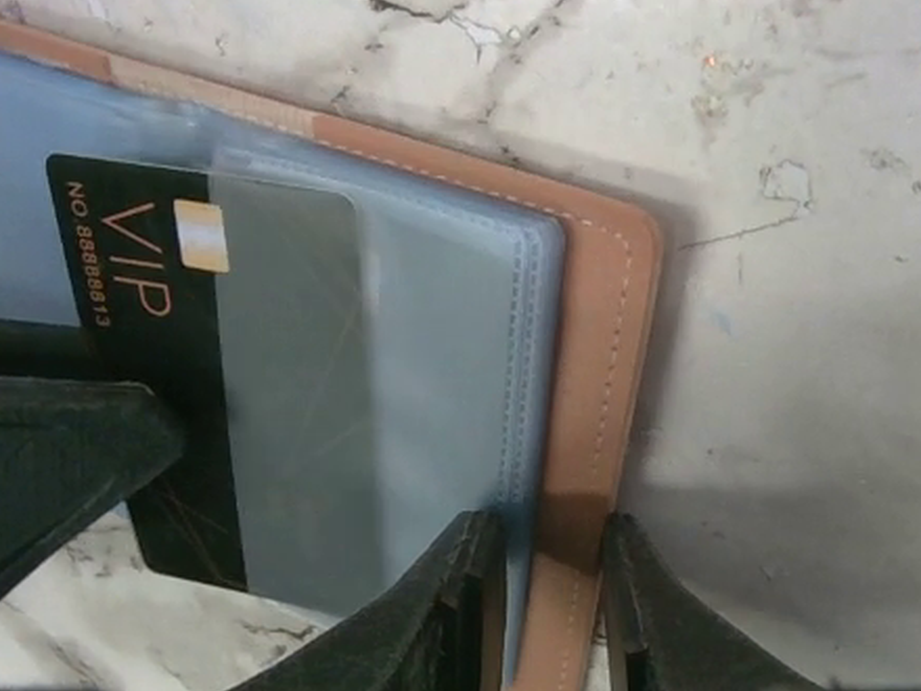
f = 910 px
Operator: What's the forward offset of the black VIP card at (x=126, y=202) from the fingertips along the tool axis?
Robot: approximately 3.6 centimetres
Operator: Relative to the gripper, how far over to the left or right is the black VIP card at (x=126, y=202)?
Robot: 6.7 centimetres to the left
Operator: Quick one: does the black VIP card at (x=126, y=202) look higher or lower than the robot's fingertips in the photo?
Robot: higher
